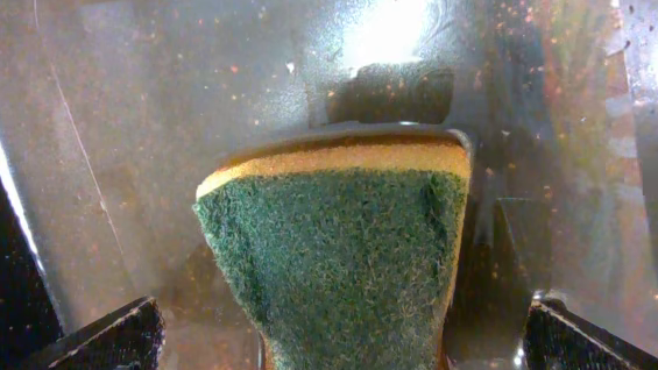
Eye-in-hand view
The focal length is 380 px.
1. what is distance between the green-and-yellow sponge at x=334, y=251 and the spot at pixel x=54, y=339
A rough figure will do. Say it as you would aloud.
Nine centimetres
2. what is distance between the spot at pixel x=579, y=59 and the spot at pixel x=598, y=306
A rough figure will do. Say it as you would aloud.
Six centimetres
3. what is distance between the spot at pixel x=460, y=292 and the spot at pixel x=305, y=200
A rough figure will do. Say it as you would aloud.
Five centimetres
4. what is distance between the spot at pixel x=359, y=350 and the spot at pixel x=636, y=76
A rough figure will do. Say it as you would aloud.
Nine centimetres
5. Tell me the distance from the viewpoint to the green-and-yellow sponge at x=334, y=251. A rough figure will do. Say it as you would aloud.
Eight centimetres
6. farther from camera: the spot at pixel x=579, y=59 than the spot at pixel x=54, y=339?
No
